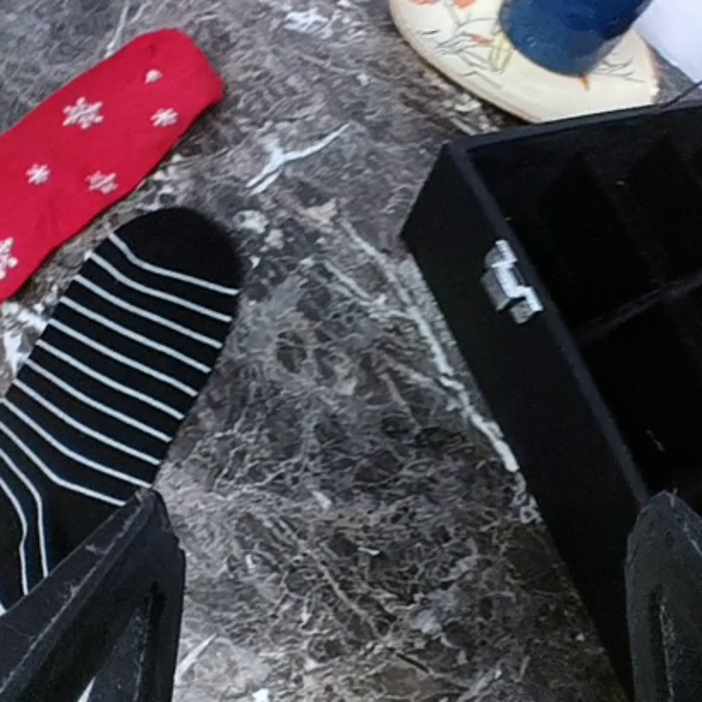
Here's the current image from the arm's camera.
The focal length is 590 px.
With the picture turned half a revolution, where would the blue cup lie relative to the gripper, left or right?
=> left
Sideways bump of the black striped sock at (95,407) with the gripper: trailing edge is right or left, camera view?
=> right
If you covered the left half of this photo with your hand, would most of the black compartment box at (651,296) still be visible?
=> yes
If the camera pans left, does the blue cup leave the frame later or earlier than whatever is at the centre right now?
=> earlier
